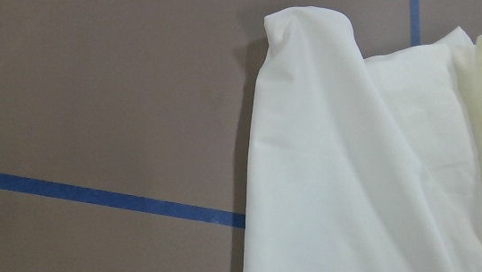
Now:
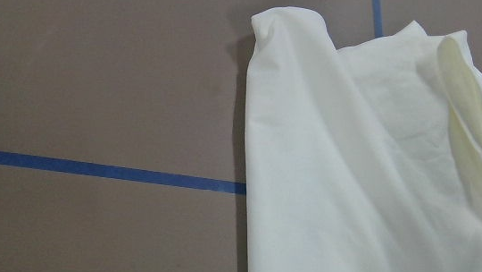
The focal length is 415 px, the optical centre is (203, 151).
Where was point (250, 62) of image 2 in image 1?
[260, 70]
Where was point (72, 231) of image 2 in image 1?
[35, 264]
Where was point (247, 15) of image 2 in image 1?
[261, 15]
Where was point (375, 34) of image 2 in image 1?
[411, 41]
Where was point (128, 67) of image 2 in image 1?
[116, 72]
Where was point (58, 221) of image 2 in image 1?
[19, 252]
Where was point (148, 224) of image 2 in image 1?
[126, 259]
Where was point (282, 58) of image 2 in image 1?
[298, 68]
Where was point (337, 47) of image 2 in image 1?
[365, 56]
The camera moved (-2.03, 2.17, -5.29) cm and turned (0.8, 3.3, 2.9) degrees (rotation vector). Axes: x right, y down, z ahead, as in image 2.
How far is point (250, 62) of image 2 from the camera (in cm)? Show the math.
In image 1: (260, 70)
Lens distortion: small
With the camera's turn undone = (260, 70) rotated by (-0.8, -3.3, -2.9) degrees = (232, 74)
Disparity in x = 232 - 250 = -18 px
Pixels from centre = 232 - 203 = 29 px
Depth = (focal length * move right - pixels from centre * move ahead) / disparity = (415 * (-2.03) - 29 * (-5.29)) / (-18) = (-842.45 - (-153.41)) / (-18) = -689.04 / (-18) = 38.3 cm
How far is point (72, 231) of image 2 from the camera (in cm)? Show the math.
In image 1: (35, 264)
Lens distortion: small
With the camera's turn undone = (35, 264) rotated by (-0.8, -3.3, -2.9) degrees = (12, 282)
Disparity in x = 12 - 72 = -60 px
Pixels from centre = 12 - 203 = -191 px
Depth = (focal length * move right - pixels from centre * move ahead) / disparity = (415 * (-2.03) - (-191) * (-5.29)) / (-60) = (-842.45 - 1010.39) / (-60) = -1852.84 / (-60) = 30.9 cm
